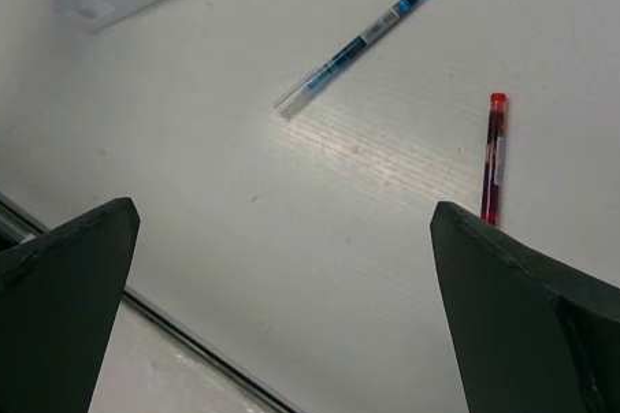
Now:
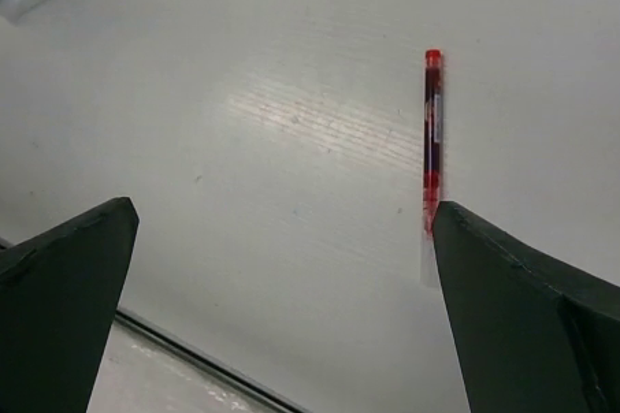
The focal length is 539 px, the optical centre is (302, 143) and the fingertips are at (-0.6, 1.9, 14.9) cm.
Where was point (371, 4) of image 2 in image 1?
[440, 44]
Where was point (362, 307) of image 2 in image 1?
[406, 340]
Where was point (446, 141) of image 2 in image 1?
[506, 184]
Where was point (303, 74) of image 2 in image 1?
[367, 107]
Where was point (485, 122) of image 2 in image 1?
[547, 168]
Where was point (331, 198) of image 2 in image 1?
[385, 230]
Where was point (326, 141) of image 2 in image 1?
[384, 173]
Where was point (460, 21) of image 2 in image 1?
[528, 67]
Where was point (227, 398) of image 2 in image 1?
out of view
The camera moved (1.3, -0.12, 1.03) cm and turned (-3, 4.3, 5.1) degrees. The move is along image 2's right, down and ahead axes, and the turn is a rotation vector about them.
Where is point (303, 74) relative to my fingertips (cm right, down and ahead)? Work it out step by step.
In image 1: (367, 107)
Lens distortion: small
With the camera's turn undone = (367, 107) rotated by (3, -4.3, -5.1) degrees = (322, 75)
Shift in x = 322 − 303 = 19 px
Pixels from centre = 322 − 302 = 20 px
Depth = (focal length × move right − pixels from centre × move ahead) / shift = (539 × 1.3 − 20 × 1.03) / 19 = (700.7 − 20.6) / 19 = 680.1 / 19 = 35.8 cm
Right of the camera = (x − centre x) × depth / focal length = (303 − 302) × 35.8 / 539 = 0.1 cm
Down from the camera = (y − centre y) × depth / focal length = (74 − 143) × 35.8 / 539 = -4.6 cm
Offset = (right, down, depth) − fingertips = (0.1, -4.6, 35.8) − (-0.6, 1.9, 14.9) = (0.7, -6.5, 20.9) cm
Between the fingers? no
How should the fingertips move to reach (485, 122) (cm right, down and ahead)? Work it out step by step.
In image 1: (547, 168)
Lens distortion: small, but the parallax is too slight for a reliable depth
Estimated depth ≈ 31.7 cm
Right of the camera = (x − centre x) × depth / focal length = (485 − 302) × 31.7 / 539 = 10.8 cm
Down from the camera = (y − centre y) × depth / focal length = (122 − 143) × 31.7 / 539 = -1.2 cm
Offset = (right, down, depth) − fingertips = (10.8, -1.2, 31.7) − (-0.6, 1.9, 14.9) = (11.4, -3.1, 16.8) cm
Between the fingers? no
